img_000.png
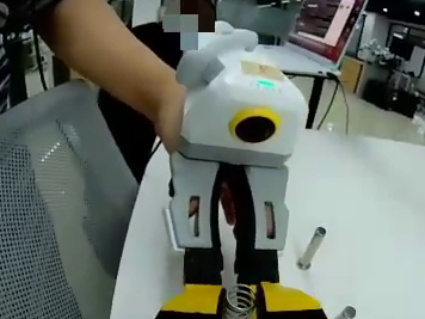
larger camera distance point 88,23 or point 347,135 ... Point 347,135
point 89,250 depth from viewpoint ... 9.3in
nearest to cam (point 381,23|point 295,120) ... Point 295,120
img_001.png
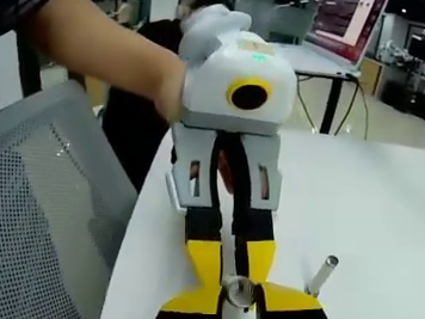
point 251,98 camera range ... 5.9in
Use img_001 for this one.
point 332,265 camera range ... 7.1in
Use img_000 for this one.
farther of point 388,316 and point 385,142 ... Point 385,142
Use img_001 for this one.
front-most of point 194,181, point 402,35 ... Point 194,181
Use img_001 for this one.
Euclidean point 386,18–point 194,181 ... 242.7in
